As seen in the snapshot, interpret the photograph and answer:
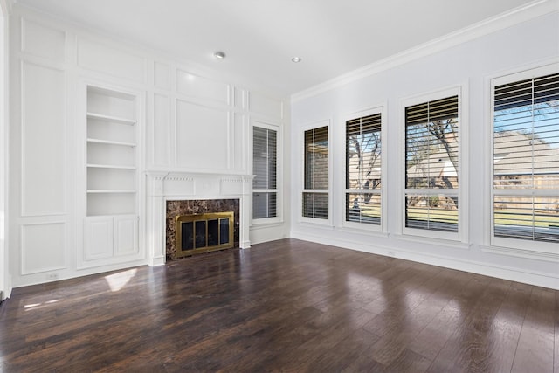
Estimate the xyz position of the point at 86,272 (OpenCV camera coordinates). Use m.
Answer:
(-2.47, 1.11, 3.54)

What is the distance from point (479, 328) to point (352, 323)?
98 centimetres

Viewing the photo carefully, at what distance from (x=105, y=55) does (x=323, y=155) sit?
3872 millimetres

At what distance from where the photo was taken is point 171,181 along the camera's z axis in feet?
13.9

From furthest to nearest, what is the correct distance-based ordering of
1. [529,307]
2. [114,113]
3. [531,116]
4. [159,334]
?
[114,113]
[531,116]
[529,307]
[159,334]

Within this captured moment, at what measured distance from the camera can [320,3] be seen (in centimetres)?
312

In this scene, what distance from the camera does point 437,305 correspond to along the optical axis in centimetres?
262

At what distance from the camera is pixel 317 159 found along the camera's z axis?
5656 millimetres

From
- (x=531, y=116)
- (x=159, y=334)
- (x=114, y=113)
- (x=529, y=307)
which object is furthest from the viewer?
(x=114, y=113)

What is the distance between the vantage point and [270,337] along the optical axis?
2.06 m

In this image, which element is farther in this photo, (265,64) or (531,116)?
(265,64)

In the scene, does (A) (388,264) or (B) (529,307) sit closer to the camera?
(B) (529,307)

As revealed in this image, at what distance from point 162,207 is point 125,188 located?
0.57m

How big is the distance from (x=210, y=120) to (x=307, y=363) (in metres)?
4.02

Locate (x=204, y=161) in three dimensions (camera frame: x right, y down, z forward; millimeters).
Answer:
(-1276, -433, 4730)

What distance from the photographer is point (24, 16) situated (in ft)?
10.3

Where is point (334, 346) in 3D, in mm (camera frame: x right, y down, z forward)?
(384, 1125, 1949)

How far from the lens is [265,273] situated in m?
3.58

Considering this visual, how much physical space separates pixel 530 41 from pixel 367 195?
2783mm

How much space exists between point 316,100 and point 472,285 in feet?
13.3

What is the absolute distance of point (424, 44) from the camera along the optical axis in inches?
156

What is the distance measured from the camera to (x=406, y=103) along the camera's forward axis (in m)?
4.23
